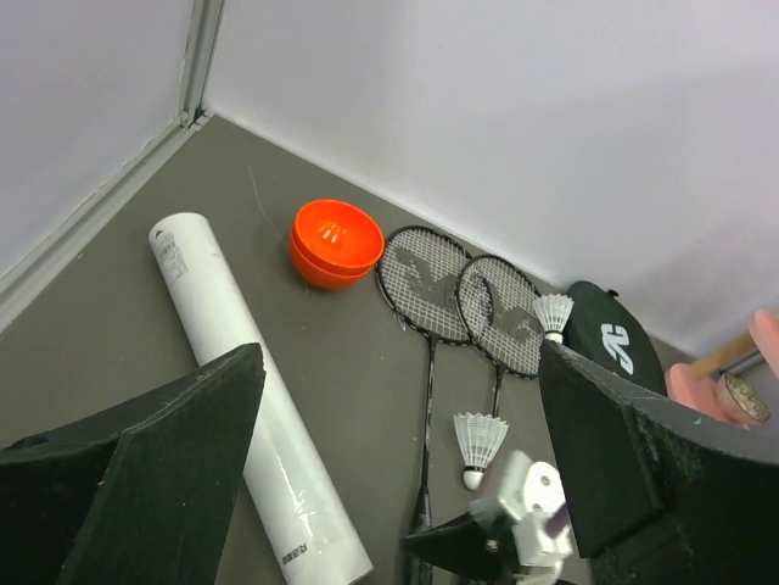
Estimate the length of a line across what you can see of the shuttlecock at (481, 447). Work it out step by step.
True size: about 7.1 cm
Edges: (481, 414), (481, 480)
Size in the image = 480 - 414 = 66 px
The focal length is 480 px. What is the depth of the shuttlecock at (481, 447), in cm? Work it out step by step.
Distance from the camera = focal length * true size / size in the image = 480 * 7.1 / 66 = 51.6 cm
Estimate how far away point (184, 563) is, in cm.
9.7
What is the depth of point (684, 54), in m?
0.653
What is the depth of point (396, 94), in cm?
73.3
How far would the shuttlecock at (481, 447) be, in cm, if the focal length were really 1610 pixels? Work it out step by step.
Distance from the camera = focal length * true size / size in the image = 1610 * 7.1 / 66 = 173.2 cm
